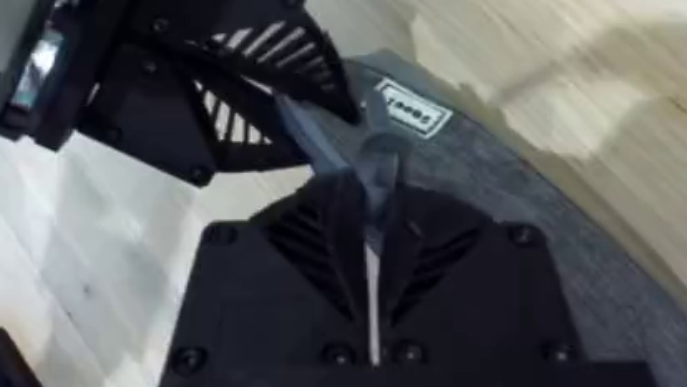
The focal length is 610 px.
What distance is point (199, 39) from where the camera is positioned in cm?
21.6

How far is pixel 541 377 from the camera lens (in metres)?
0.107

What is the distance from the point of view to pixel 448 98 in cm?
30.1

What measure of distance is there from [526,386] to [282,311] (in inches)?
2.14

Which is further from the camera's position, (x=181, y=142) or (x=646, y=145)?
(x=646, y=145)

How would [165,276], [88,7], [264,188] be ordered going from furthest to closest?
[165,276] → [264,188] → [88,7]

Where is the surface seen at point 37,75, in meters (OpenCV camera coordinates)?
(-0.099, -0.038, 0.198)

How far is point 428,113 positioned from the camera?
10.31 inches

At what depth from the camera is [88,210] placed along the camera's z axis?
1.374 feet

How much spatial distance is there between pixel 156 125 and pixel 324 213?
3.60 inches

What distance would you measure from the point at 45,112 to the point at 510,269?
157 millimetres

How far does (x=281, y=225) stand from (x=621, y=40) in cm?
18.9

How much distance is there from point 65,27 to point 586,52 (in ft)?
0.706

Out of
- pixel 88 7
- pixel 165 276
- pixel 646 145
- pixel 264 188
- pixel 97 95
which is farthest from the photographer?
pixel 165 276

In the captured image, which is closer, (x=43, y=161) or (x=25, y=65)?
(x=25, y=65)

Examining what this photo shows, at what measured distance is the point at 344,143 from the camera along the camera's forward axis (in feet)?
0.774

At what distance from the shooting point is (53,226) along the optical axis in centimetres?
43.5

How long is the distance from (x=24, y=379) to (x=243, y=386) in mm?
416

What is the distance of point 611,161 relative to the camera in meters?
0.273

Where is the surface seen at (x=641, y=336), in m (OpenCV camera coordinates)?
(0.105, 0.050, 0.214)

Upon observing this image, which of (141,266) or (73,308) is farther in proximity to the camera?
(73,308)

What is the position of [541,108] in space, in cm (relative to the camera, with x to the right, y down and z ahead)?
(9.4, -4.0, 28.3)

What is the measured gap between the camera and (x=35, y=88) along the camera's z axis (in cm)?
20.0
